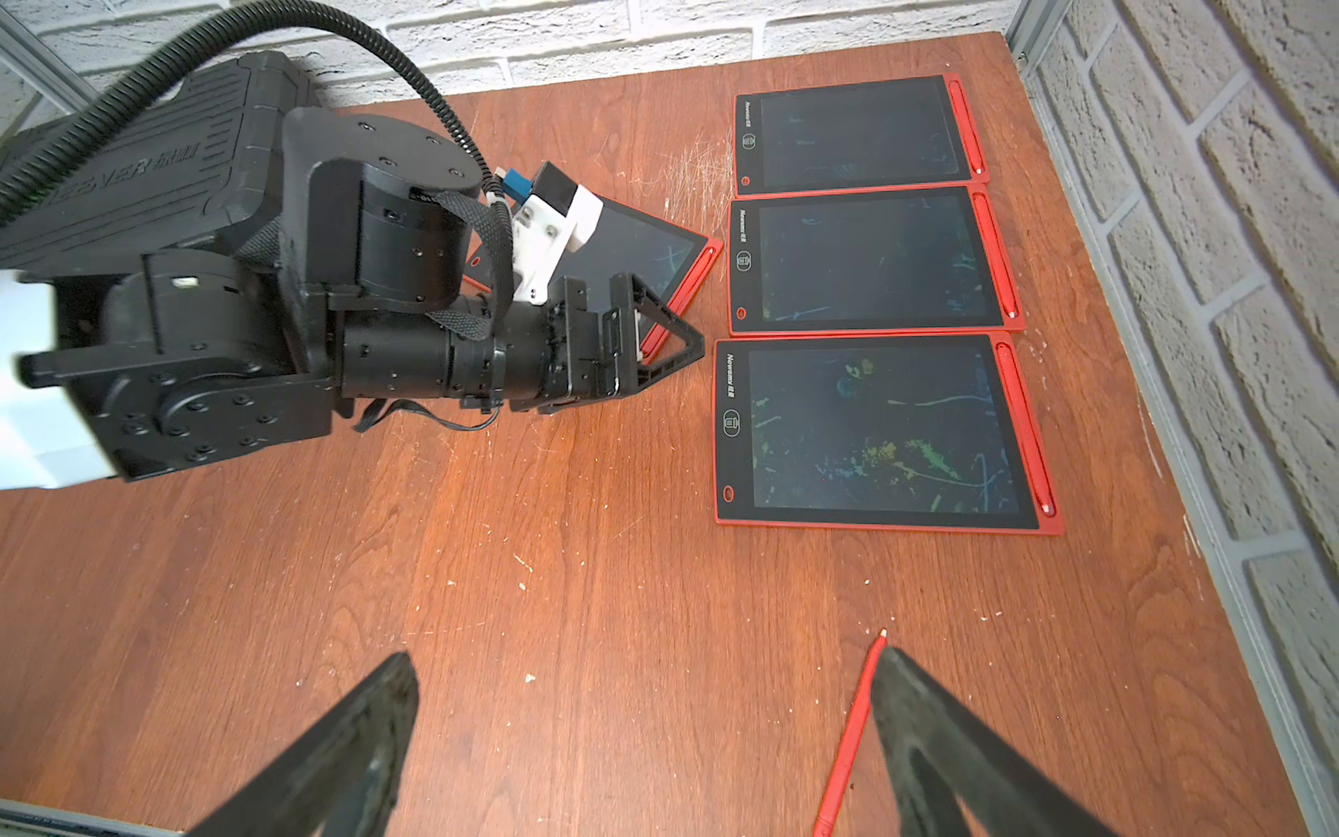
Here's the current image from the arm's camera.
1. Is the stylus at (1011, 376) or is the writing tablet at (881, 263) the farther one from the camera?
The writing tablet.
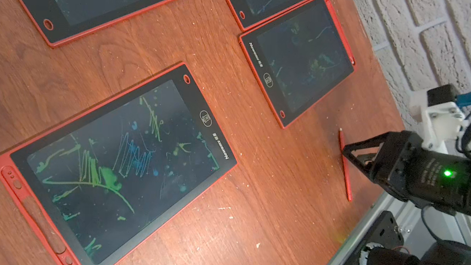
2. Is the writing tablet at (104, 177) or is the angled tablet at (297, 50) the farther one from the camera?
The angled tablet.
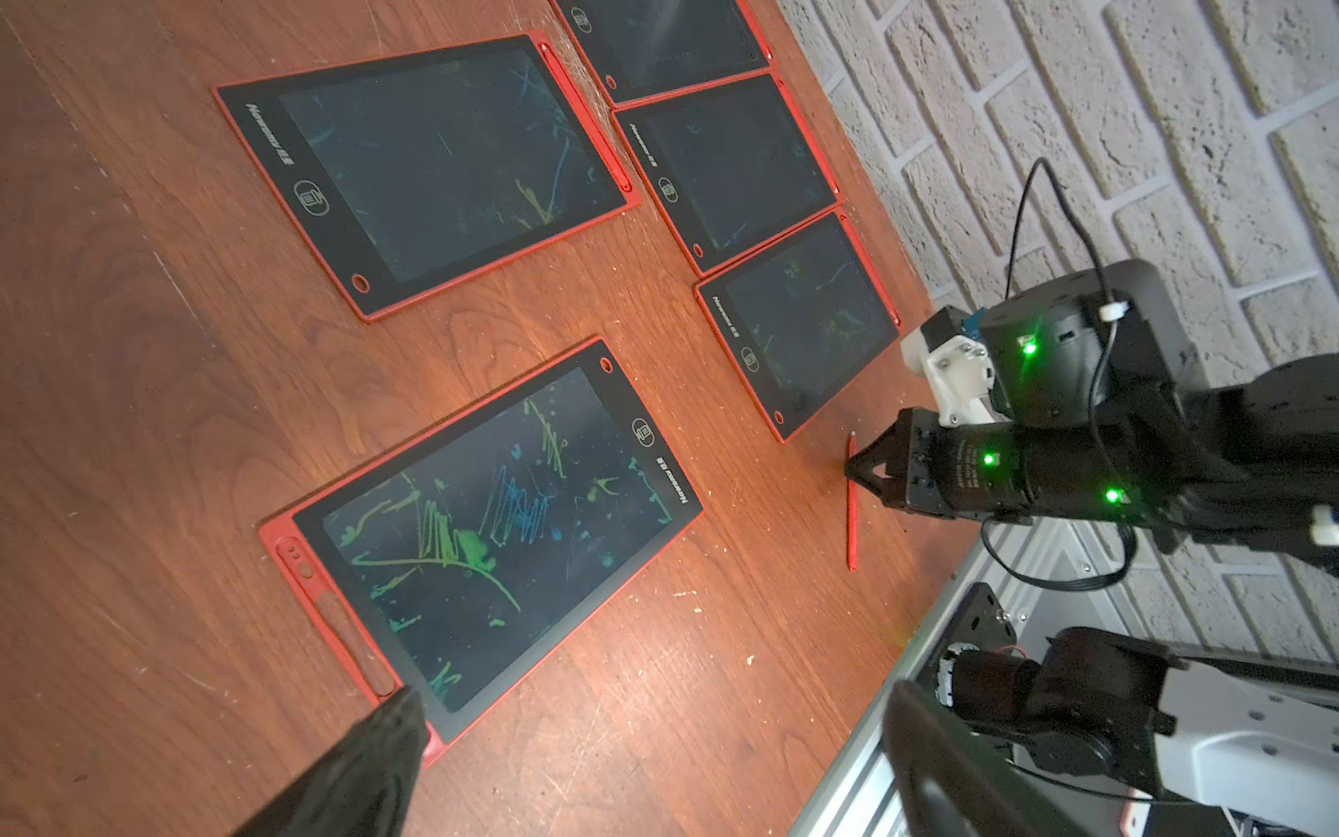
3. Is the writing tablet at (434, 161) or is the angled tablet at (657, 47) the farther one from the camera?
The angled tablet.
